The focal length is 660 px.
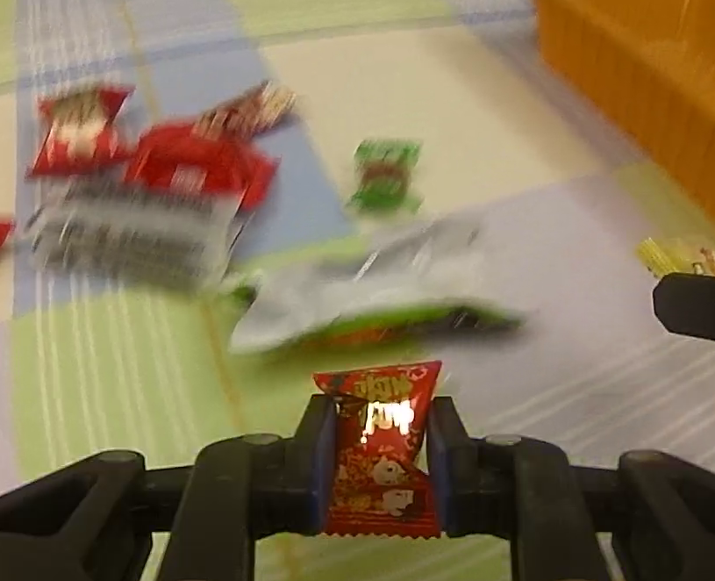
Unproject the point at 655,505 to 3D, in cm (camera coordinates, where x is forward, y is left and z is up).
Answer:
(7.7, -3.9, -2.9)

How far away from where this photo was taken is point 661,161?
0.33 meters

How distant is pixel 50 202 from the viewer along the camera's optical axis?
24.6cm

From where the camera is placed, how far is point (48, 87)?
327 mm

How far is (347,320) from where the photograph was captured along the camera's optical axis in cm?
21.8

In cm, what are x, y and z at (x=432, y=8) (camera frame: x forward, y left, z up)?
(42.6, -5.2, 19.7)

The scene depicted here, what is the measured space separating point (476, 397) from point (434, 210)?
9.6 cm

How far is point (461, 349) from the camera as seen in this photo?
24.0cm

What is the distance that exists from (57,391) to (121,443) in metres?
0.03

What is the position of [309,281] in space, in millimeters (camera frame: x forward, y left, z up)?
(225, 17, 3)

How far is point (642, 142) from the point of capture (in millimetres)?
334

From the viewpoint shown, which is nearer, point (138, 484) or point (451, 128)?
point (138, 484)

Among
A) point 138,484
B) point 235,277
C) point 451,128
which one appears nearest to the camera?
point 138,484

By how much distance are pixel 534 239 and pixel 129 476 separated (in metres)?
0.23

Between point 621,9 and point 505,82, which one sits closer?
point 505,82

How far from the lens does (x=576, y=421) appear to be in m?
0.22

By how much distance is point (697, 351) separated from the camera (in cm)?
24.8

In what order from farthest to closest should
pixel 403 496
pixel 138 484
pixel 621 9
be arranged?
pixel 621 9 > pixel 403 496 > pixel 138 484

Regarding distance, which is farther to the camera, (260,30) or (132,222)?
(260,30)

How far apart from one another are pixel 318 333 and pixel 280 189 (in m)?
0.10

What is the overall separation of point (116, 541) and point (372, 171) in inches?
8.87

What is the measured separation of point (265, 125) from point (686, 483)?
0.28m

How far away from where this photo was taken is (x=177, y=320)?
237 mm
